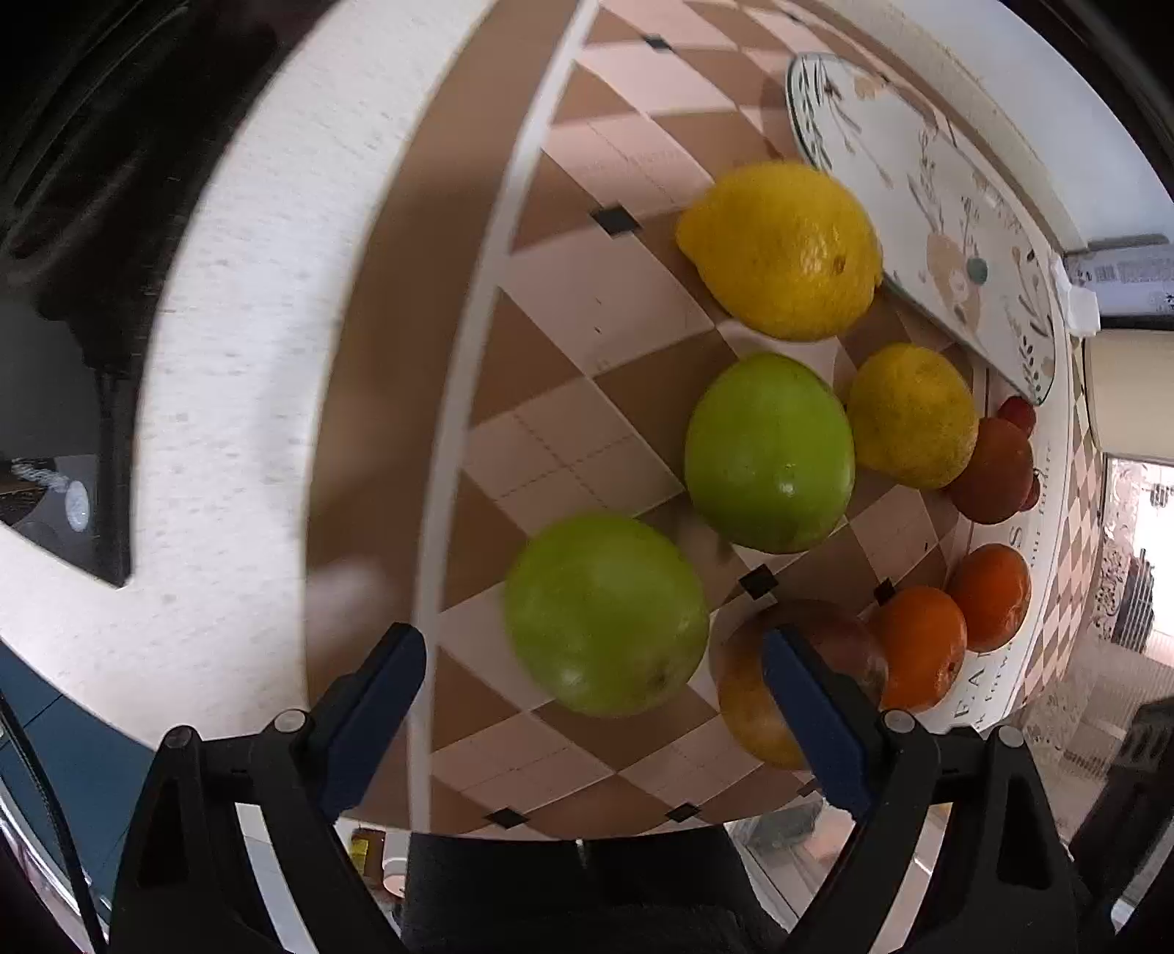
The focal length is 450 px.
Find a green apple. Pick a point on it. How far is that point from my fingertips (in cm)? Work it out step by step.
Where the fingertips would meet: at (589, 615), depth ≈ 13.1 cm
Green apple: at (606, 613), depth ≈ 12.5 cm
Forward = object depth - fingertip depth = 12.5 - 13.1 = -0.6 cm
Right of the fingertips ≈ 0.5 cm
Down from the fingertips ≈ -0.2 cm
Straight-line distance = √(forward² + right² + down²) = √((-0.6)² + 0.5² + (-0.2)²) = 0.8 cm
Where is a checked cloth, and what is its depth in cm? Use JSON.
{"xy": [588, 323], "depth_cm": 15.8}
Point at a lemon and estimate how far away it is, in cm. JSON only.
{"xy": [782, 250], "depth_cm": 11.8}
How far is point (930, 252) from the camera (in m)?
0.185
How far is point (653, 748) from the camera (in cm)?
18.8
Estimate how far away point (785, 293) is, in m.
0.125
